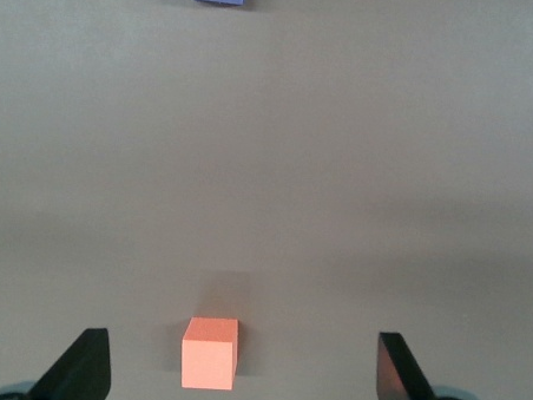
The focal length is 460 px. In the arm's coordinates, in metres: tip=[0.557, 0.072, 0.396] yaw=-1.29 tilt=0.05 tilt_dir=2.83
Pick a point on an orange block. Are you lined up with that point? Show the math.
Orange block: at (210, 340)
Spot straight below the gripper: (274, 173)
Error right in the picture ≈ -0.075 m
Error up in the picture ≈ -0.190 m
Picture right, in the arm's axes = (cos(yaw), sin(yaw)) = (cos(-1.29), sin(-1.29)) = (0.277, -0.961)
Picture up, in the arm's axes = (-sin(yaw), cos(yaw)) = (0.961, 0.277)
Move = error right · picture right + error up · picture up = -0.075 · (0.277, -0.961) + (-0.190) · (0.961, 0.277) = (-0.203, 0.019) m
Target = tip + move = (0.557, 0.072) + (-0.203, 0.019) = (0.354, 0.091) m
Distance to move = √((-0.203)² + 0.019²) = 0.204 m
Lined up (within 0.02 m)? 0.204 ≥ 0.02, so no
